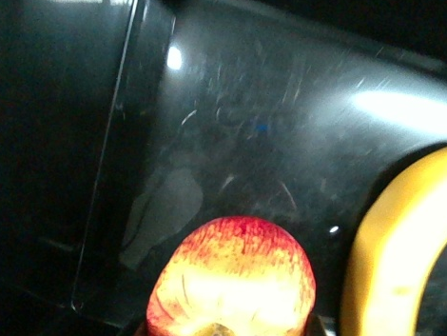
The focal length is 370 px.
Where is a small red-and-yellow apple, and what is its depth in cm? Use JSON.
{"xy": [226, 306], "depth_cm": 13.1}
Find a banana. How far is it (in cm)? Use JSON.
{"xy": [407, 258], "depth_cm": 18.8}
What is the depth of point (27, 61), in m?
0.143
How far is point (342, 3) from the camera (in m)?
0.168
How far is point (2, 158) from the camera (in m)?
0.147
